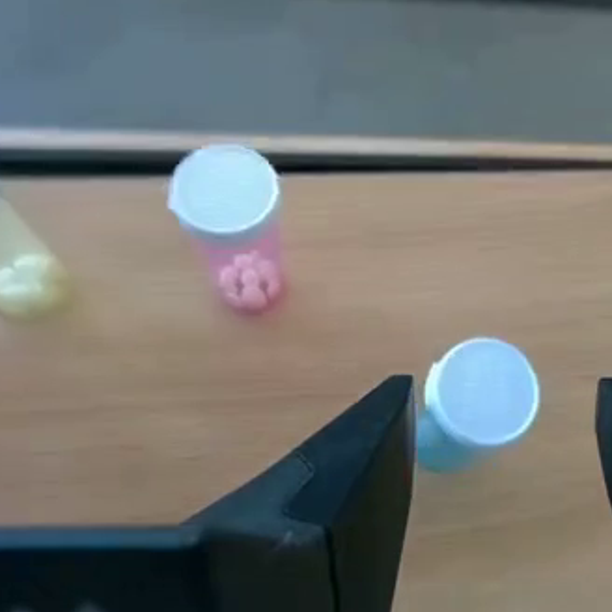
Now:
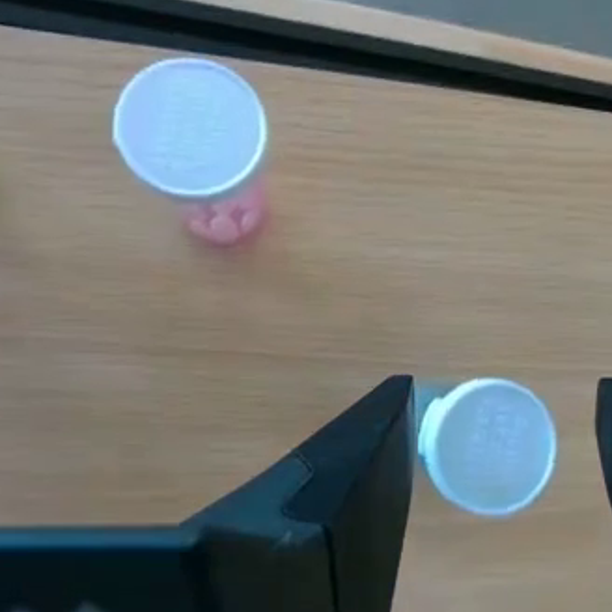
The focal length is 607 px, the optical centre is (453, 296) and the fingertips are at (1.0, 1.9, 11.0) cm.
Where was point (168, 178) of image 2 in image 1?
[213, 223]
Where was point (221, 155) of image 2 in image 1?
[246, 204]
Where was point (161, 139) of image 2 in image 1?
[207, 198]
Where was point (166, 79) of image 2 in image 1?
[209, 160]
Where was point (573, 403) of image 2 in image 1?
[572, 407]
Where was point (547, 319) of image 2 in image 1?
[534, 338]
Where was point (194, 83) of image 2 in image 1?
[228, 160]
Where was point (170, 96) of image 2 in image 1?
[212, 170]
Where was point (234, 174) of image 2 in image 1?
[255, 217]
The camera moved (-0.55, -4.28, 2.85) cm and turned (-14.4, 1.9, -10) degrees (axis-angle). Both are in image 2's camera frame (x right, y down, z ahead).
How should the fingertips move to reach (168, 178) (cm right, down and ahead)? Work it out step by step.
In image 1: (213, 223)
Lens distortion: small
Corrected for the turn = (213, 223) rotated by (14.4, -1.9, 10) degrees = (202, 11)
Disparity in y = 11 - 178 = -167 px
Pixels from centre = 11 - 296 = -285 px
Depth = (focal length * move down - pixels from centre * move ahead) / disparity = (607 * (-4.28) - (-285) * 2.85) / (-167) = (-2597.96 - (-812.25)) / (-167) = -1785.71 / (-167) = 10.7 cm
Right of the camera = (x - centre x) * depth / focal length = (168 - 453) * 10.7 / 607 = -5.0 cm
Down from the camera = (y - centre y) * depth / focal length = (178 - 296) * 10.7 / 607 = -2.1 cm
Offset = (right, down, depth) - fingertips = (-5.0, -2.1, 10.7) - (1.0, 1.9, 11.0) = (-6.0, -4.0, -0.3) cm
Between the fingers? no
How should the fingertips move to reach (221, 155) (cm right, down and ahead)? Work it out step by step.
In image 1: (246, 204)
Lens distortion: small
Corrected for the turn = (246, 204) rotated by (14.4, -1.9, 10) degrees = (240, -5)
Disparity in y = -5 - 155 = -160 px
Pixels from centre = -5 - 296 = -301 px
Depth = (focal length * move down - pixels from centre * move ahead) / disparity = (607 * (-4.28) - (-301) * 2.85) / (-160) = (-2597.96 - (-857.85)) / (-160) = -1740.11 / (-160) = 10.9 cm
Right of the camera = (x - centre x) * depth / focal length = (221 - 453) * 10.9 / 607 = -4.2 cm
Down from the camera = (y - centre y) * depth / focal length = (155 - 296) * 10.9 / 607 = -2.5 cm
Offset = (right, down, depth) - fingertips = (-4.2, -2.5, 10.9) - (1.0, 1.9, 11.0) = (-5.2, -4.4, -0.1) cm
Between the fingers? no
